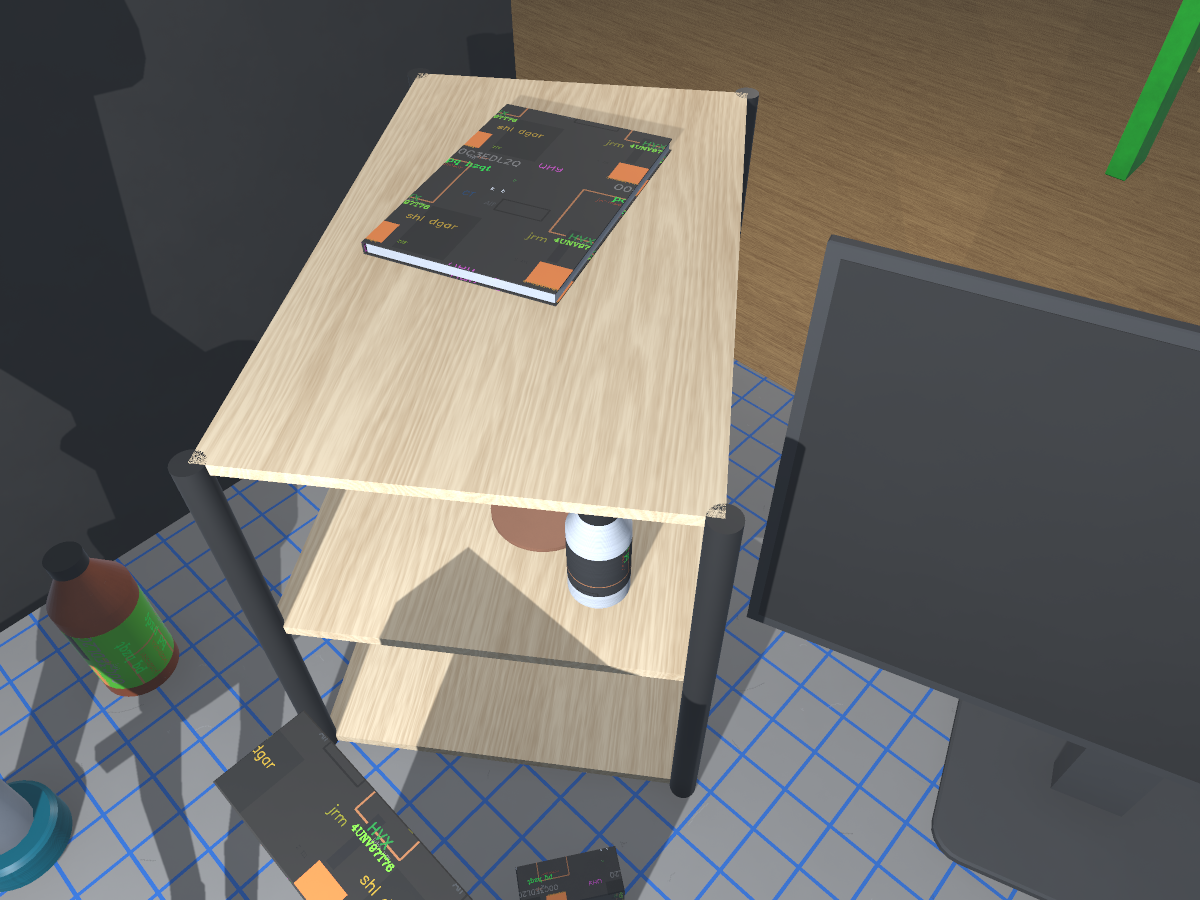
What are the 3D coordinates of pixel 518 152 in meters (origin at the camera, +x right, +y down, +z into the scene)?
(-0.067, -0.244, 0.746)

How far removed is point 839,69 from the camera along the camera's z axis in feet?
10.249

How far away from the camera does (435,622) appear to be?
660 millimetres

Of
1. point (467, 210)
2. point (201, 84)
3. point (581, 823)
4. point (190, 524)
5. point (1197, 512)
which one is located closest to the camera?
point (1197, 512)

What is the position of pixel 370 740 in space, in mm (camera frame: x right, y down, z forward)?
(-198, 251, 785)

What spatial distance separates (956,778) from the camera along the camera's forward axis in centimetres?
75.9

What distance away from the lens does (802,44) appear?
3.259 metres

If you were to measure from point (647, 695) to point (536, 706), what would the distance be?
3.91 inches

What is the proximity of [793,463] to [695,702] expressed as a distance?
181 mm

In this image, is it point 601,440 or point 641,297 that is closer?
point 601,440

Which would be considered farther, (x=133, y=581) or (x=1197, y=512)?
(x=133, y=581)

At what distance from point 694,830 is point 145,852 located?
17.43 inches

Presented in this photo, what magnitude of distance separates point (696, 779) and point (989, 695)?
0.239 m

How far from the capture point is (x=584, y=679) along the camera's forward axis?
0.823m

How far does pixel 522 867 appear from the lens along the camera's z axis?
0.642 metres

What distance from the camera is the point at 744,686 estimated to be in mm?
828

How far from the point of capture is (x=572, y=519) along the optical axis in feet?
2.045

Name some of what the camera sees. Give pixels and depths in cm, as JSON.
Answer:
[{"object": "bottle", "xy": [598, 558], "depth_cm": 62.2}]
